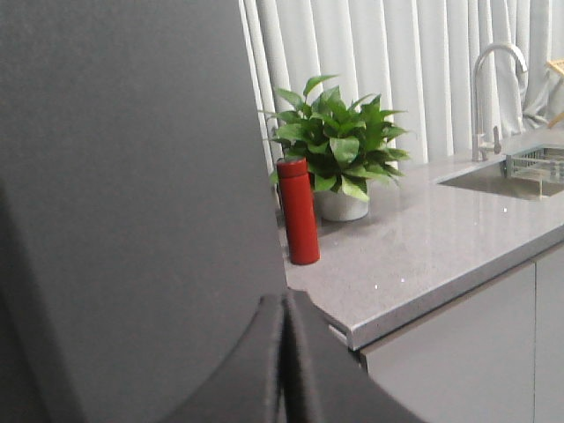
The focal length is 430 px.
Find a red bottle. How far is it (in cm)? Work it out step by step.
Location: (299, 212)
Endpoints: (291, 160), (305, 265)
Apparent span = sqrt((305 - 291)**2 + (265 - 160)**2) = 106 px
Actual span ~ 24.1 cm
Depth = focal length * actual span / apparent span = 430 * 24.1 / 106 = 97.8 cm
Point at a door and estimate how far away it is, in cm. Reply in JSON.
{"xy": [133, 176], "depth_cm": 41.0}
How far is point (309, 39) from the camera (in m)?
1.336
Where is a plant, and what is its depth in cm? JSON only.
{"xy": [339, 150], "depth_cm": 107.2}
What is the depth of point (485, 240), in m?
0.953
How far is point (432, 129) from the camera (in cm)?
164.8
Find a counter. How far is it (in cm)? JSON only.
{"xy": [423, 256], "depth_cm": 92.7}
